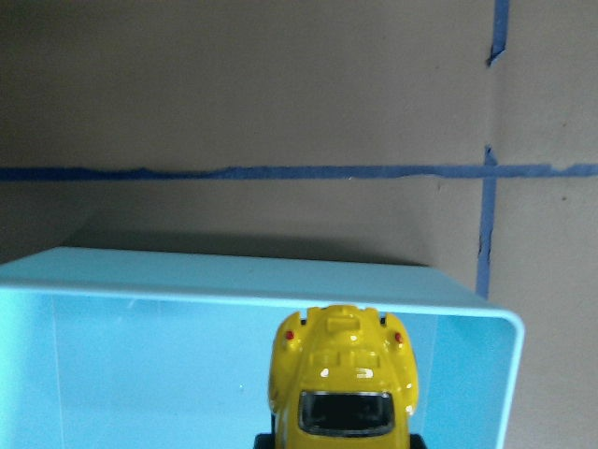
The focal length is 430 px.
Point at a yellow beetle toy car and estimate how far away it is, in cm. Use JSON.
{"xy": [343, 383], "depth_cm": 12.4}
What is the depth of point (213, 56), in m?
0.303
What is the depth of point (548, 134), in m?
0.318
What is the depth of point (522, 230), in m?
0.332
